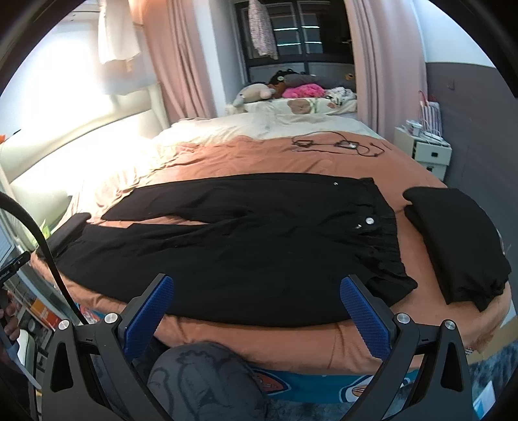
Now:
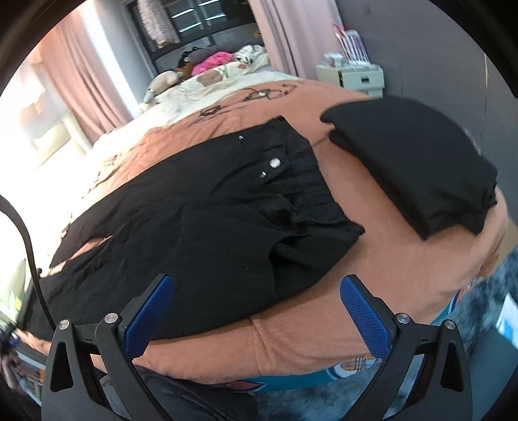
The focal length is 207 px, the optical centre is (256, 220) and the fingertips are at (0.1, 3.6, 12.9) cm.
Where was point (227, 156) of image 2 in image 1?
[325, 196]
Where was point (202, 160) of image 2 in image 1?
[301, 190]
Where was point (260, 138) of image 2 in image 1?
[353, 191]
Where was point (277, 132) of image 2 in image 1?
[367, 192]
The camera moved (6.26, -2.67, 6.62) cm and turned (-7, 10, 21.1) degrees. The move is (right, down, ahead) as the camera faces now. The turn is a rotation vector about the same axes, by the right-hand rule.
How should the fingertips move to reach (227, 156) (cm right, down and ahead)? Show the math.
In image 1: (325, 196)
Lens distortion: too large to triangulate
Estimated depth ~ 29.1 cm
Right of the camera ~ -4.3 cm
Down from the camera ~ -9.4 cm
Offset = (right, down, depth) - fingertips = (-4.3, -9.4, 29.1) - (0.1, 3.6, 12.9) = (-4.4, -13.0, 16.2) cm
Between the fingers? no
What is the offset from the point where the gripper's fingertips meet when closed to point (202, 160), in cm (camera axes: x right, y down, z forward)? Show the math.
In image 1: (301, 190)
Lens distortion: too large to triangulate
Estimated depth ~ 30.5 cm
Right of the camera ~ -8.4 cm
Down from the camera ~ -9.3 cm
Offset = (right, down, depth) - fingertips = (-8.4, -9.3, 30.5) - (0.1, 3.6, 12.9) = (-8.5, -12.9, 17.6) cm
Between the fingers? no
